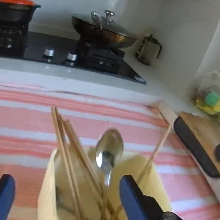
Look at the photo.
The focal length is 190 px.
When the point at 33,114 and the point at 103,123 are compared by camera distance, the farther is the point at 103,123.
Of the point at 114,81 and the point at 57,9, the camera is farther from the point at 57,9.
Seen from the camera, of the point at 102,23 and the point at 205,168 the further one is the point at 102,23.
